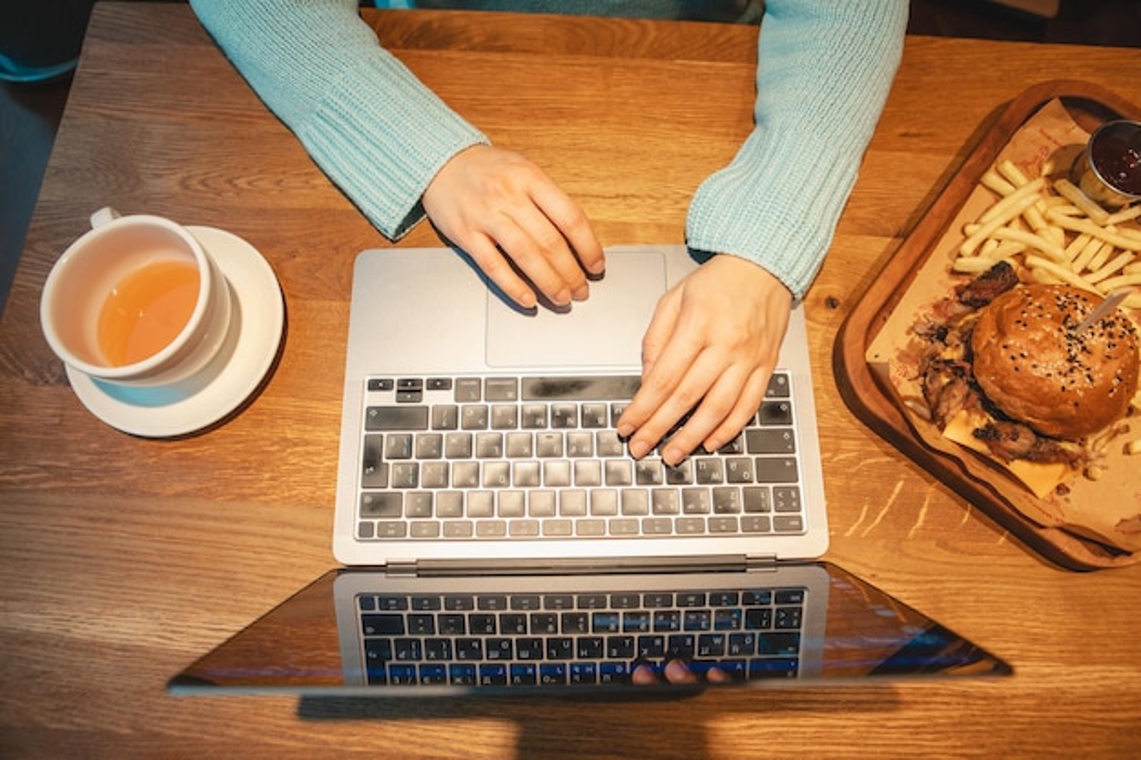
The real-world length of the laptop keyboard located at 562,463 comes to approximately 25 centimeters.
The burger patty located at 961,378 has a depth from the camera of 53 centimeters.
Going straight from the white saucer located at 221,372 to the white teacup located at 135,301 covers 6 centimeters.
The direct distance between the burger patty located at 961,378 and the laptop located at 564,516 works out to 25 centimeters.
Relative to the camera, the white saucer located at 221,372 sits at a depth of 51 centimeters.
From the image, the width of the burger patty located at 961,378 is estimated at 10 centimeters.
